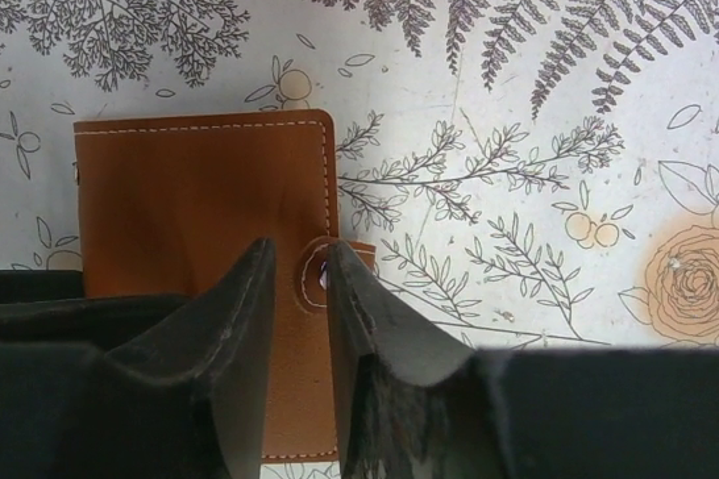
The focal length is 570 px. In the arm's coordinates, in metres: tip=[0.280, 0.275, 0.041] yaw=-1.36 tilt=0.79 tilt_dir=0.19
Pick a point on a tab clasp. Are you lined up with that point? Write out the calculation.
Tab clasp: at (315, 280)
Where the gripper would land if lowered straight down: (299, 245)
Error right in the picture ≈ 0.005 m
Error up in the picture ≈ -0.010 m
Picture right, in the arm's axes = (cos(yaw), sin(yaw)) = (cos(-1.36), sin(-1.36)) = (0.209, -0.978)
Picture up, in the arm's axes = (-sin(yaw), cos(yaw)) = (0.978, 0.209)
Move = error right * picture right + error up * picture up = 0.005 * (0.209, -0.978) + (-0.010) * (0.978, 0.209) = (-0.009, -0.007) m
Target = tip + move = (0.280, 0.275) + (-0.009, -0.007) = (0.271, 0.268) m
Distance to move = sqrt((-0.009)^2 + (-0.007)^2) = 0.011 m
Lined up (within 0.02 m)? 0.011 < 0.02, so yes
